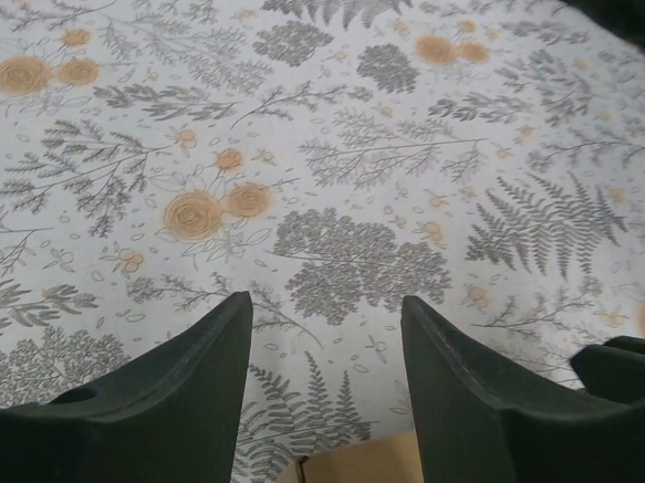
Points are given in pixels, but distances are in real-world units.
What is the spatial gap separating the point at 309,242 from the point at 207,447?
251 millimetres

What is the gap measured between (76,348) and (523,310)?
0.303m

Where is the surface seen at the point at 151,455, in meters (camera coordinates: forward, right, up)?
(0.069, -0.025, -0.031)

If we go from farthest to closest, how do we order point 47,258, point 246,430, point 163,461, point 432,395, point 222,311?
point 47,258, point 246,430, point 222,311, point 432,395, point 163,461

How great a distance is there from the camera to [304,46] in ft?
1.427

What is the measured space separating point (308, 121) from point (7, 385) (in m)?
0.277

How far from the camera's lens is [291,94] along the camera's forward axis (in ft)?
1.335

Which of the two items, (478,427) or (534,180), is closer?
(478,427)

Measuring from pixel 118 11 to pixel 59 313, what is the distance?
275 millimetres

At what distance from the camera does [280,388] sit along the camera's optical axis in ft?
0.973

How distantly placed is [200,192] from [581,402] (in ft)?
1.030

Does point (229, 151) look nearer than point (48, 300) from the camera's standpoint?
No

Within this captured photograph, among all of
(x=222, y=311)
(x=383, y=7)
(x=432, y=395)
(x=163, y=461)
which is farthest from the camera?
(x=383, y=7)

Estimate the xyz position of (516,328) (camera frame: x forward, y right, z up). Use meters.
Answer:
(0.339, 0.141, -0.063)

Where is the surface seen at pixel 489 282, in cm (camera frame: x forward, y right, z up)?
(35.3, 12.6, -3.1)

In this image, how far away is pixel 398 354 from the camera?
31.7 centimetres

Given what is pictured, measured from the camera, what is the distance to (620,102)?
0.470 metres

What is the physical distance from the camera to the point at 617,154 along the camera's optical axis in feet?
1.429

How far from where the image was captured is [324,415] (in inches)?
11.54

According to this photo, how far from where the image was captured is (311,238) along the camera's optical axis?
1.139 ft

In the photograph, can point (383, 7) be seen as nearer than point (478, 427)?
No

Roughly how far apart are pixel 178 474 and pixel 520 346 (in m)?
0.304

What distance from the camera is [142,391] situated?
3.04 inches
